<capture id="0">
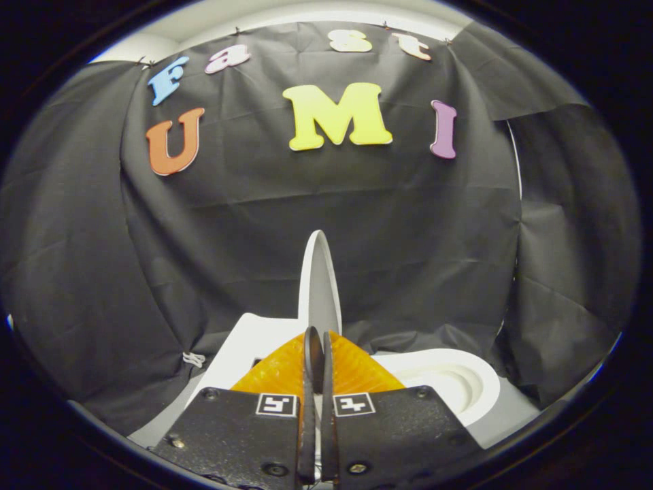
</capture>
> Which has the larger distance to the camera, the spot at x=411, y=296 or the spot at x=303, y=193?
spot at x=411, y=296
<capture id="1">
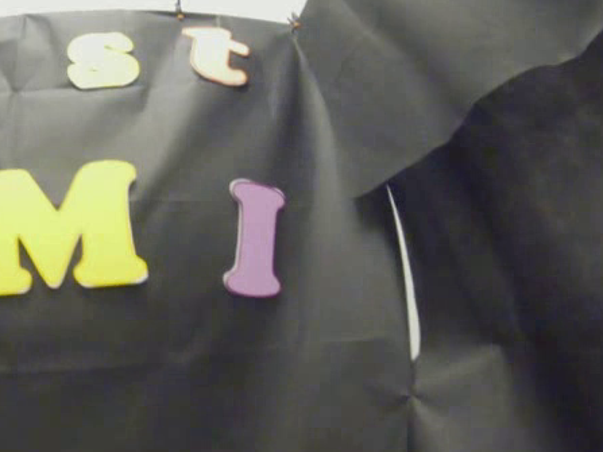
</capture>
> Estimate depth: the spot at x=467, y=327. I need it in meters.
0.949
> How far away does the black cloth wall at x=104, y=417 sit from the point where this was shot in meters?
0.803
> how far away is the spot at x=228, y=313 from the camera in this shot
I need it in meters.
0.999
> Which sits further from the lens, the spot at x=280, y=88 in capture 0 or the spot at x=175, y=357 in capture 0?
spot at x=175, y=357 in capture 0
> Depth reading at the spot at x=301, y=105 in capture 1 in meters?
1.276
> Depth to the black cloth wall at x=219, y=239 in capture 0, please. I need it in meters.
0.878
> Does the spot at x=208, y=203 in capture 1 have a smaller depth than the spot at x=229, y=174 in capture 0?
no
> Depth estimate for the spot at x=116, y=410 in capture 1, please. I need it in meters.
0.821
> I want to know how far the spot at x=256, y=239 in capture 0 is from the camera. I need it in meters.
0.893
